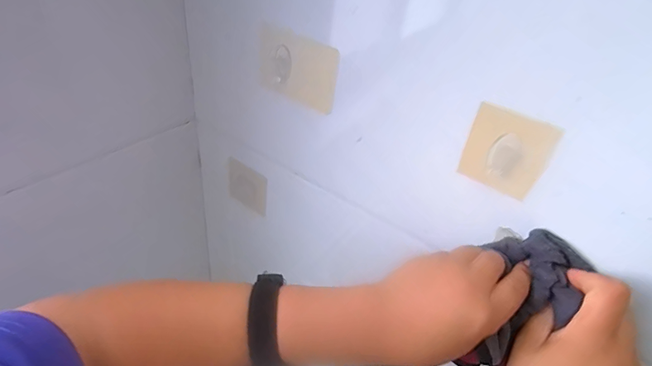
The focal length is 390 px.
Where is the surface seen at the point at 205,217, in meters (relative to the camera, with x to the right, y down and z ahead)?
(-0.195, 0.055, 0.628)

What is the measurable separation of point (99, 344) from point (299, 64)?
0.902 feet

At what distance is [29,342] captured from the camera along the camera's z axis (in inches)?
8.84

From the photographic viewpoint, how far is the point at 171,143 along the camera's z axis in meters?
0.506

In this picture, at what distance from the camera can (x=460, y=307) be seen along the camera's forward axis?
26.0 centimetres

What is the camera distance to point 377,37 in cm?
116.5

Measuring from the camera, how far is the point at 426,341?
264mm

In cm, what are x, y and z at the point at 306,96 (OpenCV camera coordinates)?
(-1.9, -8.5, 38.5)

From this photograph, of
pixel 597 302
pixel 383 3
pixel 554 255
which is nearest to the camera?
pixel 597 302

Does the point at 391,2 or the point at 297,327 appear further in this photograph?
the point at 391,2

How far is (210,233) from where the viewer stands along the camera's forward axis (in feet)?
2.120

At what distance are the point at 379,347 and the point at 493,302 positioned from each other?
0.084 m

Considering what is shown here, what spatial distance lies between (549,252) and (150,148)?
438mm

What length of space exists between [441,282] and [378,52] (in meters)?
1.053

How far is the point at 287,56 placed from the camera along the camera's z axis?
14.73 inches

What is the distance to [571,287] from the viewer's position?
0.285 m

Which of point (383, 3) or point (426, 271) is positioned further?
point (383, 3)

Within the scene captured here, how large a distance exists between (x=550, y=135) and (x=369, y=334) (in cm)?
18.5

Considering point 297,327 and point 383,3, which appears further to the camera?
point 383,3

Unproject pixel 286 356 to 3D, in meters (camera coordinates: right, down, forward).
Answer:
(-0.028, 0.122, 0.274)

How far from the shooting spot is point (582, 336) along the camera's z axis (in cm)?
25.7

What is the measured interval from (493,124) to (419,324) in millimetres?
153

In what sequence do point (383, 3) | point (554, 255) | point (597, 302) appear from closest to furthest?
point (597, 302) < point (554, 255) < point (383, 3)
